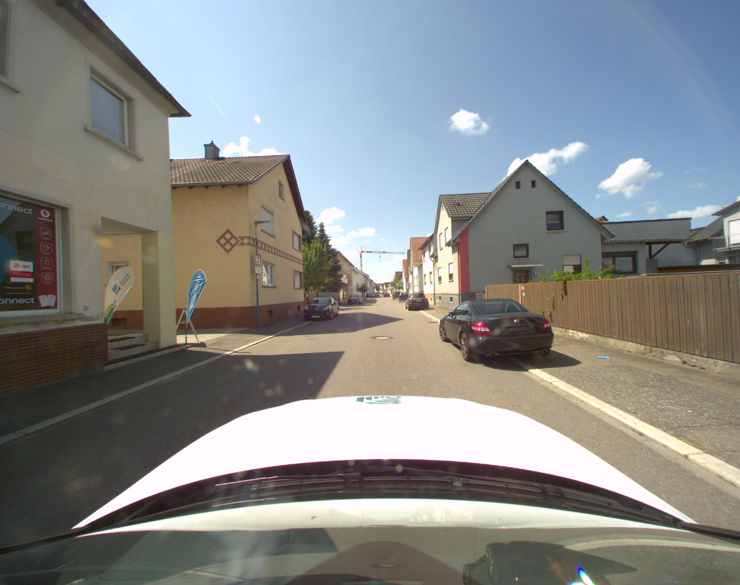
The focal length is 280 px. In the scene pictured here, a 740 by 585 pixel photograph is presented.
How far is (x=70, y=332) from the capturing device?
5.28m

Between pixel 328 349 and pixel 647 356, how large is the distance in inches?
275

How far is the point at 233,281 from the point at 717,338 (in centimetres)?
1447

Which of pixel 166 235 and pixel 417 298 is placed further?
pixel 417 298

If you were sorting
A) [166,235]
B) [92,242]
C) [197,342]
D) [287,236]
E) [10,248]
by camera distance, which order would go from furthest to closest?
[287,236], [197,342], [166,235], [92,242], [10,248]

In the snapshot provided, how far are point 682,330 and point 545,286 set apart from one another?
421cm

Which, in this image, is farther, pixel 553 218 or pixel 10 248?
pixel 553 218

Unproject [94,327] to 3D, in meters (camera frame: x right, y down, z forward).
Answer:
(-5.80, 0.74, 5.72)

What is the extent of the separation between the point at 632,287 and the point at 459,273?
12993 millimetres

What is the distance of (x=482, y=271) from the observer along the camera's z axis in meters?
18.6

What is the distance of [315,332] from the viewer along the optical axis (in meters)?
11.3

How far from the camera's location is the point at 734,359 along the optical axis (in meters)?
4.25

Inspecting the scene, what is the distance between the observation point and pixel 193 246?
494 inches

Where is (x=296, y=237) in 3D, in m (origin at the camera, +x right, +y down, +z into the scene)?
(-5.95, -4.00, 21.03)

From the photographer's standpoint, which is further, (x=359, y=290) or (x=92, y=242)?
(x=359, y=290)

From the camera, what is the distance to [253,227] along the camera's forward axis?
1313cm

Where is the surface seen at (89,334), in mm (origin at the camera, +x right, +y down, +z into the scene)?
(-5798, 872, 5624)

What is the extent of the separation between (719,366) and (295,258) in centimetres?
1945

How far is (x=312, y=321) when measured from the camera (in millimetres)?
16463

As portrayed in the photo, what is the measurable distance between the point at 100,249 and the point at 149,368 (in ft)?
8.98

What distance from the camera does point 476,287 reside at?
1861 cm

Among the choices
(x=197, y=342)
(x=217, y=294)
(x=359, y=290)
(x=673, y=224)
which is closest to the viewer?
(x=197, y=342)

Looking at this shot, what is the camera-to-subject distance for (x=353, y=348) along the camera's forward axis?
7416 mm
